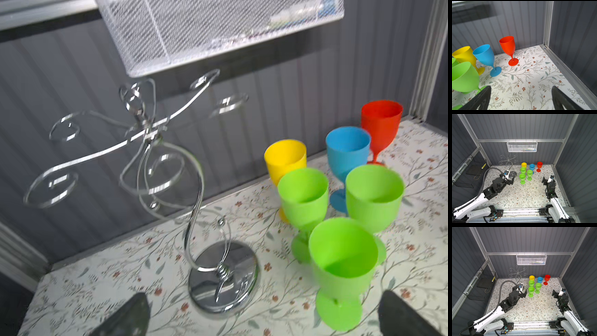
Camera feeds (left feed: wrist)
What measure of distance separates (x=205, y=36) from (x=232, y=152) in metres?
0.30

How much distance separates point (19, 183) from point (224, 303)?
1.622ft

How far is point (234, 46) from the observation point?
39.0cm

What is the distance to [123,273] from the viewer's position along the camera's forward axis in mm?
566

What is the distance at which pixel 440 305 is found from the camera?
307 millimetres

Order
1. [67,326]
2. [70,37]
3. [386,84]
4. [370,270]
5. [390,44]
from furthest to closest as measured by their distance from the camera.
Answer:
[386,84] → [390,44] → [67,326] → [70,37] → [370,270]

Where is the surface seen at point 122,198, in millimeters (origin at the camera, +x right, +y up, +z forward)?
(-249, -73, 643)

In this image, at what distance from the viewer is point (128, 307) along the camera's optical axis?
8.9 cm

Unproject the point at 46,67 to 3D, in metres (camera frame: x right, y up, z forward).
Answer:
(-0.308, 0.167, 0.479)

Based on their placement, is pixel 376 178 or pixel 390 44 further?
pixel 390 44

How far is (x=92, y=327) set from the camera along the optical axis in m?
0.49

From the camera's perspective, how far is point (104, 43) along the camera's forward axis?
1.556 ft

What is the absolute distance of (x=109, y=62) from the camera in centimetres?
49.2

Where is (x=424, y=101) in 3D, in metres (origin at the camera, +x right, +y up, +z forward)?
(0.662, 0.206, 0.661)

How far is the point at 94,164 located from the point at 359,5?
71.1 centimetres

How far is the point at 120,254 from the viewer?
2.013 feet

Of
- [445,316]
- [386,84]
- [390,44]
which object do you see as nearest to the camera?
[445,316]

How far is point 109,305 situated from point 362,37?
2.715ft

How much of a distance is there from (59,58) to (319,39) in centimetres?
53.7

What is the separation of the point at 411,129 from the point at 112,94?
810 mm

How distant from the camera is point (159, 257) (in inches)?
22.43

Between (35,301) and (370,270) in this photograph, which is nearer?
(370,270)

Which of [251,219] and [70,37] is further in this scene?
[251,219]
